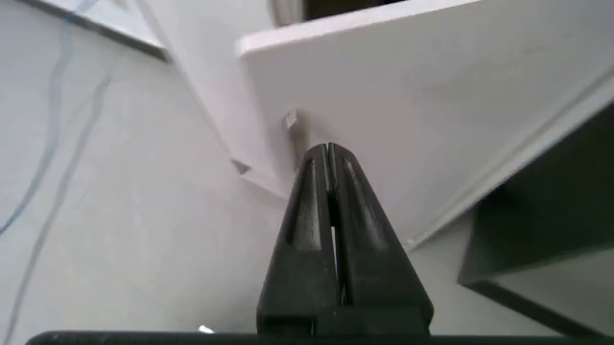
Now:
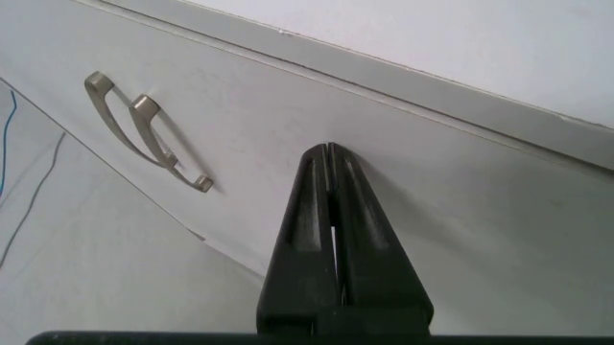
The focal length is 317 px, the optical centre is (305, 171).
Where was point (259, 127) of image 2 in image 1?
out of view
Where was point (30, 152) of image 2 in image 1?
[74, 102]
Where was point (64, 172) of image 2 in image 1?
[108, 119]
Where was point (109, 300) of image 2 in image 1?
[159, 227]
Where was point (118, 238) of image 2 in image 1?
[162, 175]
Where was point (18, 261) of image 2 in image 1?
[74, 195]
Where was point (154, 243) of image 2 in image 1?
[196, 180]
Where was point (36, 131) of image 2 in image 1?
[78, 83]
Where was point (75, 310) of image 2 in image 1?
[128, 235]
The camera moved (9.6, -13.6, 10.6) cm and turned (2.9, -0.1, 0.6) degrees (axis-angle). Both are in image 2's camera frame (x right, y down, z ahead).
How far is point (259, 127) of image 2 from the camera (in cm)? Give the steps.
Match in image 1: out of view, so can't triangulate
Depth by eye ≈ 16.2 cm
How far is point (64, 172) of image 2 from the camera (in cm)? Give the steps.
Match in image 1: (108, 119)
Lens distortion: small
With the camera's turn undone = (108, 119) rotated by (-2.9, 0.1, -0.6) degrees = (110, 137)
Parallax in x = 110 - 64 = 46 px
Pixels from centre = 110 - 305 = -195 px
Depth = (focal length * move right - pixels from centre * move ahead) / parallax = (317 * 9.6 - (-195) * 10.6) / 46 = (3043.2 - (-2067)) / 46 = 5110.2 / 46 = 111.1 cm
